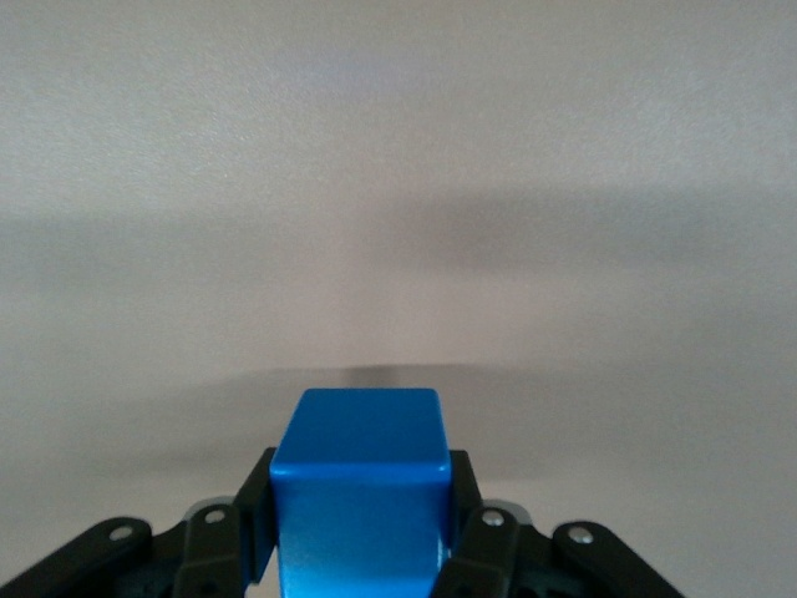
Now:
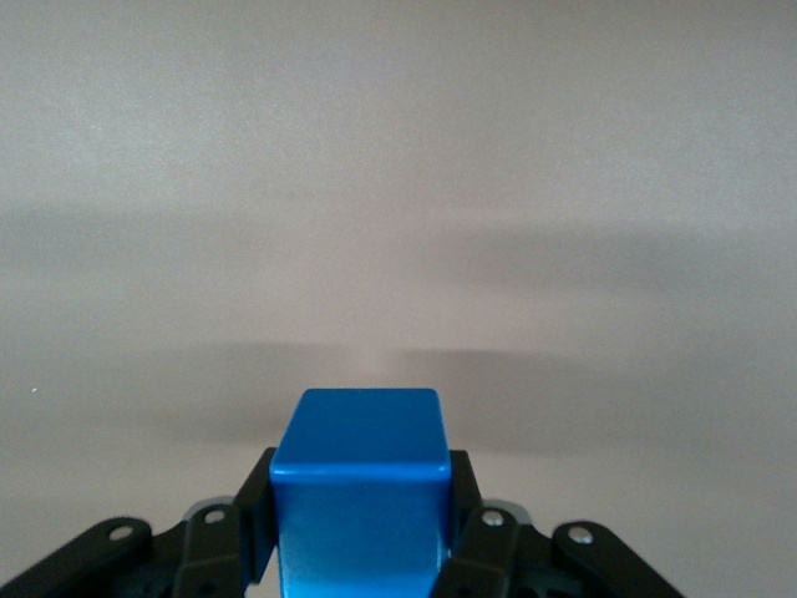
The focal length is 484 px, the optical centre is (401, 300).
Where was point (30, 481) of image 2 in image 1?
out of view
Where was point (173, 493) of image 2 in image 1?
hidden
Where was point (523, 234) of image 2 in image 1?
[412, 220]
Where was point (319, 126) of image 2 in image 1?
[128, 100]
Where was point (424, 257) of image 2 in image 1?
[289, 259]
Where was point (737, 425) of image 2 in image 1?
[706, 432]
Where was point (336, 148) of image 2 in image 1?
[156, 128]
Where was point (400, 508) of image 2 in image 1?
moved
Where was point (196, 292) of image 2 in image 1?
[7, 326]
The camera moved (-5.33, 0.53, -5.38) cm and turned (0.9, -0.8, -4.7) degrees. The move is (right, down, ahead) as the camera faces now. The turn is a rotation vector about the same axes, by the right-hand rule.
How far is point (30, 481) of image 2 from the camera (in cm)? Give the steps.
In image 1: out of view, so can't triangulate
Depth ≈ 28.3 cm
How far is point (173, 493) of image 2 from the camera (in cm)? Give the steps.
In image 1: hidden, so can't triangulate
Depth ≈ 28.4 cm
